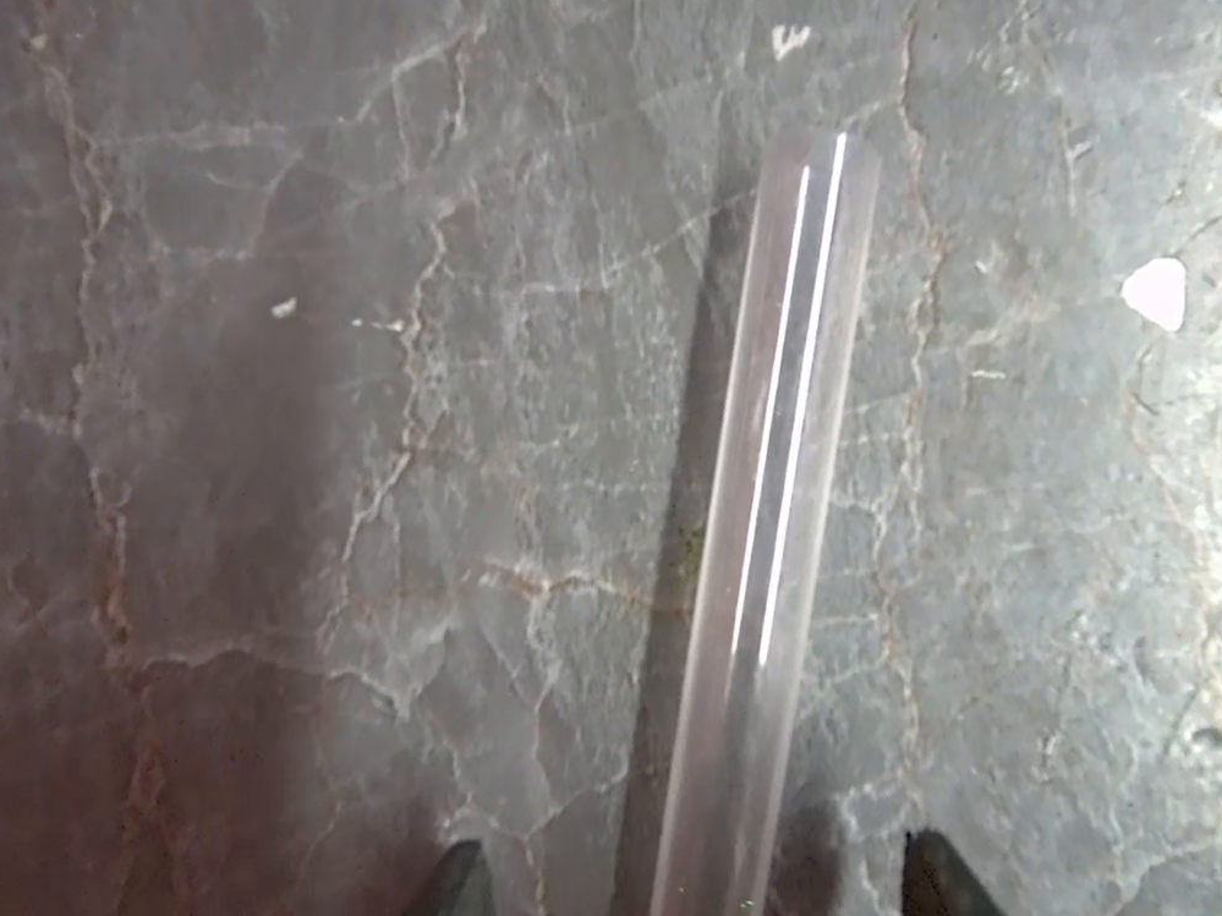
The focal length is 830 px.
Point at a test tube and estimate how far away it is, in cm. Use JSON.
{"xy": [817, 190], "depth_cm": 11.5}
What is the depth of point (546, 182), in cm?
11.7
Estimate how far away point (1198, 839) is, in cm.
10.8
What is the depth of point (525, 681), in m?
0.115
